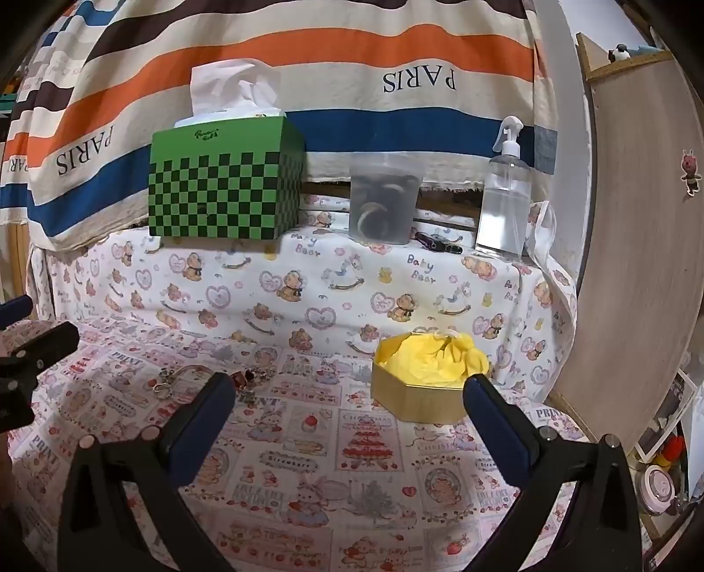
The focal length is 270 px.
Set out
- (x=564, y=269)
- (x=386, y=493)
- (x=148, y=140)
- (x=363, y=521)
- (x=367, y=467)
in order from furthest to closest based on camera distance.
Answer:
(x=564, y=269), (x=148, y=140), (x=367, y=467), (x=386, y=493), (x=363, y=521)

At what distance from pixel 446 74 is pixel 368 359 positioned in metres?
0.397

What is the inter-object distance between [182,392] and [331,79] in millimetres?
427

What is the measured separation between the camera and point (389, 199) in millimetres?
288

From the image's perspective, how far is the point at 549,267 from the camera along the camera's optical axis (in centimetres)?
29.1

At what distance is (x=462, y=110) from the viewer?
283mm

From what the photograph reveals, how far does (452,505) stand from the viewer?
0.138 metres

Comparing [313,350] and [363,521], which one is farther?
[313,350]

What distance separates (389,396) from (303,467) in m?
0.104

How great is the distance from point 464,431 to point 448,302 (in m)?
0.146

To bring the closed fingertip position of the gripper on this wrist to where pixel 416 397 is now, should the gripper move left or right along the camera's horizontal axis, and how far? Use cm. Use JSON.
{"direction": "right", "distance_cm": 5.5}

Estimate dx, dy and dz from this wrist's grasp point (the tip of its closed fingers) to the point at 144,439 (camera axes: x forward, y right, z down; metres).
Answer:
(-0.077, -0.060, 0.005)

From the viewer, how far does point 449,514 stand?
132 millimetres

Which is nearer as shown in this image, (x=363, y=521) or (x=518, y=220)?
(x=363, y=521)

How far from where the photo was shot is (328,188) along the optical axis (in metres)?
0.381

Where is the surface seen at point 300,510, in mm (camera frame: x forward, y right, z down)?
(134, -33, 140)

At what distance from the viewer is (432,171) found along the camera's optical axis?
12.79 inches

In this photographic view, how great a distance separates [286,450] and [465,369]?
0.635ft

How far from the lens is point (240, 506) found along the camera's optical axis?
0.413ft

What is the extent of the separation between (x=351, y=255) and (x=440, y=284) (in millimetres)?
105

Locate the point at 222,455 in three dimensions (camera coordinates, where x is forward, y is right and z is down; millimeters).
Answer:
(165, -99, 123)

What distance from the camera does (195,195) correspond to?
0.246 metres

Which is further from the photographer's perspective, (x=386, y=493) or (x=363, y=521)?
(x=386, y=493)

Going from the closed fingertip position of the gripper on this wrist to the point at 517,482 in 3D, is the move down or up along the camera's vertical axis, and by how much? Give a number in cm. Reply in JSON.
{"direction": "down", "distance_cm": 1.9}

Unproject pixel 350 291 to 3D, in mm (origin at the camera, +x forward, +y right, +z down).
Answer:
(308, 0, -5)

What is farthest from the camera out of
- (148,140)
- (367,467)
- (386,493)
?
(148,140)

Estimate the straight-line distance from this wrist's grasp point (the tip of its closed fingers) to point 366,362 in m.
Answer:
0.201
